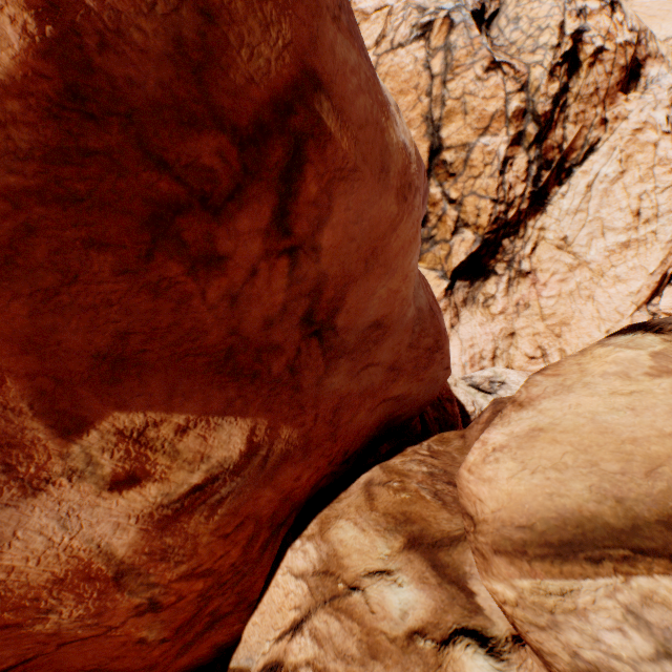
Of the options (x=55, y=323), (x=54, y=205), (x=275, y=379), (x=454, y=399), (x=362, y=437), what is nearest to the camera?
(x=54, y=205)

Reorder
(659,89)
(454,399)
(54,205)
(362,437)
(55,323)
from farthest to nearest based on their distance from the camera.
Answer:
1. (659,89)
2. (454,399)
3. (362,437)
4. (55,323)
5. (54,205)

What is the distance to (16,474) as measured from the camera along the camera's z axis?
10.3ft

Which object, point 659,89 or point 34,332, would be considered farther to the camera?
point 659,89

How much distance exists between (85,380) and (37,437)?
0.64 metres

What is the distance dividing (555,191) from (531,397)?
2430 centimetres

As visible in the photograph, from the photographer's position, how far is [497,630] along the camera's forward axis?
3.81 metres

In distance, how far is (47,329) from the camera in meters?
2.85

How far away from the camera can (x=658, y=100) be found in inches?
845

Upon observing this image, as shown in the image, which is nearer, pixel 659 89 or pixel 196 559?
pixel 196 559

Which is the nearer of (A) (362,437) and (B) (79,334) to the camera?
(B) (79,334)

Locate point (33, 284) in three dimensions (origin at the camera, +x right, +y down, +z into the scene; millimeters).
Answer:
(-2328, -399, 2582)

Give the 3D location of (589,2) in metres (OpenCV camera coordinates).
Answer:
(13.86, -18.22, 18.36)

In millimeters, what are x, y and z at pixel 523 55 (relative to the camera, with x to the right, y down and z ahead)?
(10625, -15922, 19047)

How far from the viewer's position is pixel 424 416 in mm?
16922

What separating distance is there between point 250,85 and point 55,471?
4.00 meters

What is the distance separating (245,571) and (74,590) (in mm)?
2747

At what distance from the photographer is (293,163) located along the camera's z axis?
3.23m

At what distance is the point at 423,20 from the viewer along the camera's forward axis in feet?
64.4

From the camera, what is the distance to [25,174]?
87.4 inches

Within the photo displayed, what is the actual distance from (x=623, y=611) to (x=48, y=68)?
535 centimetres

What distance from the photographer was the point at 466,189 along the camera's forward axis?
70.6ft

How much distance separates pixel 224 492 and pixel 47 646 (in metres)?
2.54
